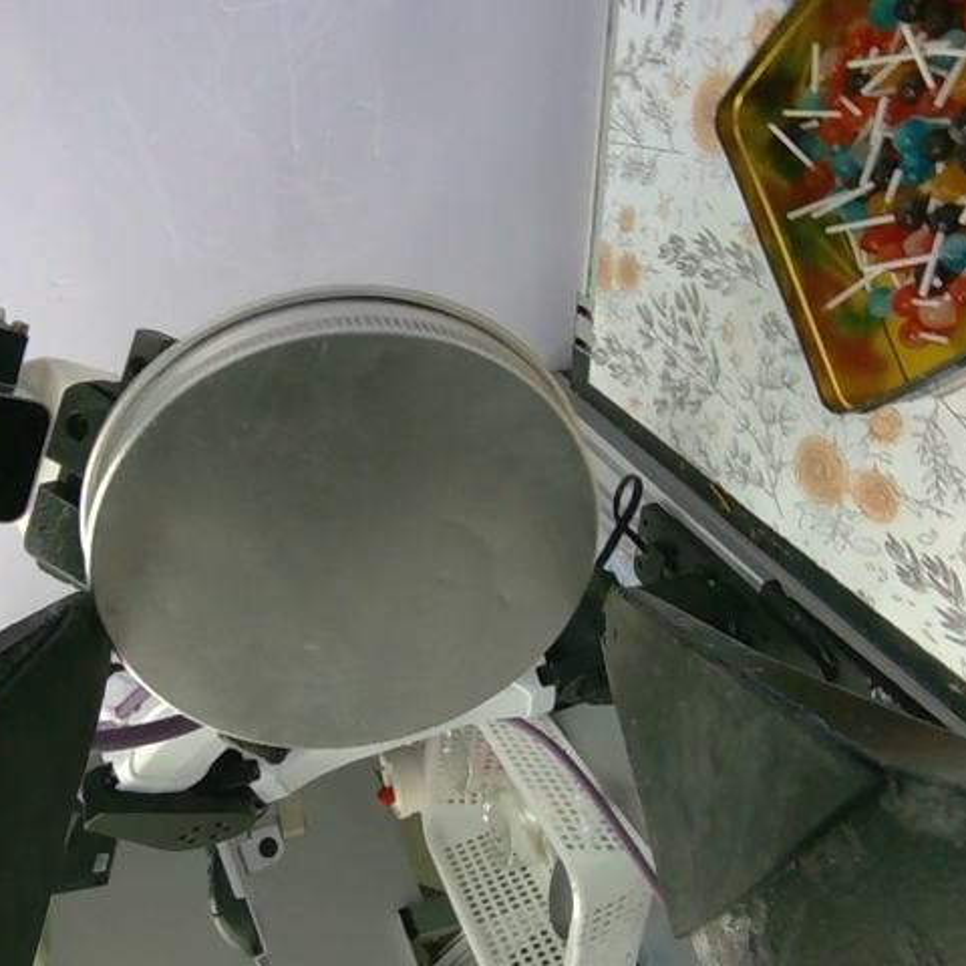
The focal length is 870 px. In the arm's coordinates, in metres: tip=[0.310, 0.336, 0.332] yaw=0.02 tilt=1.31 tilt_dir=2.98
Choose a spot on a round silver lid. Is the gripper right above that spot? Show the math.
Round silver lid: pixel (337, 508)
Where the gripper would land: (355, 599)
Error right in the picture ~ 0.002 m
Error up in the picture ~ 0.024 m
Picture right, in the arm's axes = (cos(yaw), sin(yaw)) = (cos(0.02), sin(0.02)) = (1.000, 0.020)
Picture up, in the arm's axes = (-sin(yaw), cos(yaw)) = (-0.020, 1.000)
Move = error right * picture right + error up * picture up = 0.002 * (1.000, 0.020) + 0.024 * (-0.020, 1.000) = (0.002, 0.024) m
Goal = tip + move = (0.310, 0.336) + (0.002, 0.024) = (0.312, 0.360) m
Distance to move = sqrt(0.002**2 + 0.024**2) = 0.024 m
Lined up (within 0.02 m)? 0.024 >= 0.02, so no
